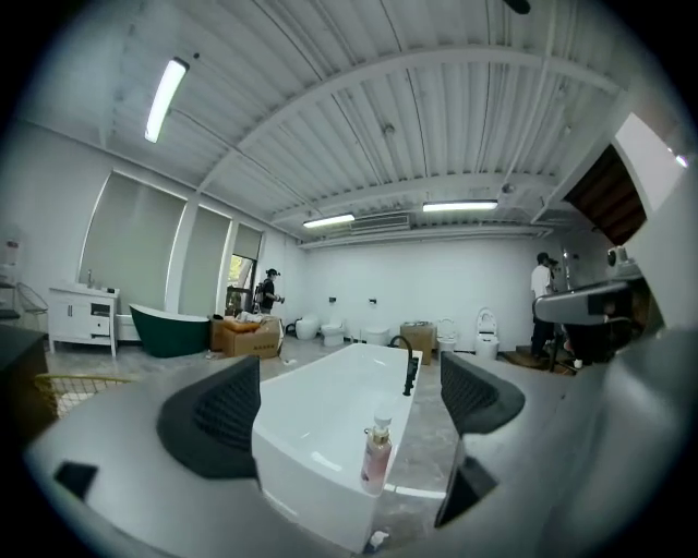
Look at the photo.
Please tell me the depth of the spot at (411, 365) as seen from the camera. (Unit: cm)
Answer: ~75 centimetres
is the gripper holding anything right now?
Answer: no, its jaws are open and it doesn't look like it's holding anything.
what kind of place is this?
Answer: it's a big white room with bathtubs and toilets set out around it, like a bathroom showroom.
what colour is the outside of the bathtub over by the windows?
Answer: it's dark green.
